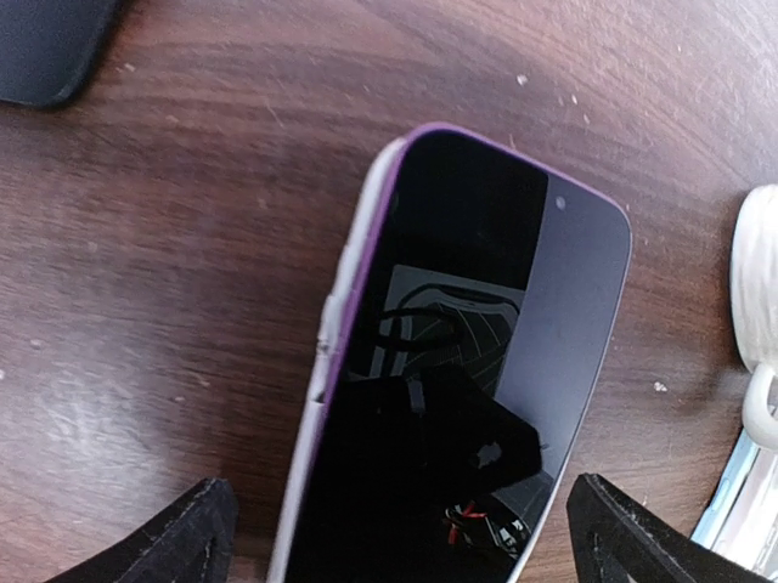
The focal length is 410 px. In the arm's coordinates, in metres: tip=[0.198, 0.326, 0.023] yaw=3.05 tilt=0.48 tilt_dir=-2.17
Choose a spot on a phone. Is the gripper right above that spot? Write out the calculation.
Phone: pixel (471, 306)
Spot straight below the gripper: (401, 508)
Offset right in the picture ≈ 0.016 m
Offset up in the picture ≈ 0.051 m
Picture right, in the arm's axes = (cos(yaw), sin(yaw)) = (cos(3.05), sin(3.05)) = (-0.996, 0.091)
Picture up, in the arm's axes = (-sin(yaw), cos(yaw)) = (-0.091, -0.996)
Move = offset right × picture right + offset up × picture up = 0.016 × (-0.996, 0.091) + 0.051 × (-0.091, -0.996) = (-0.021, -0.049) m
New position = tip + move = (0.198, 0.326) + (-0.021, -0.049) = (0.177, 0.277) m
Length of the move = √((-0.021)² + (-0.049)²) = 0.053 m
Lined up (within 0.02 m)? 0.053 ≥ 0.02, so no
